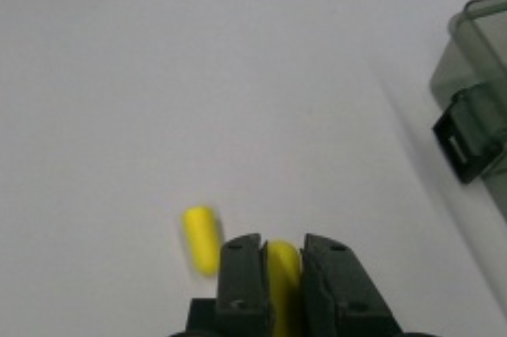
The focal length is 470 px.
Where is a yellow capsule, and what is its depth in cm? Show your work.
Location: (199, 219)
Opposite edges: (195, 209), (213, 275)
Span in pixels = √((213 - 195)² + (275 - 209)²) = 68 px
Actual span ≈ 2.6 cm
Depth = focal length · actual span / span in pixels = 470 · 2.6 / 68 = 18.0 cm
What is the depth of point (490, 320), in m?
0.17
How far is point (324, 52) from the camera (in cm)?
21.5
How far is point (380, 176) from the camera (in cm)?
19.0
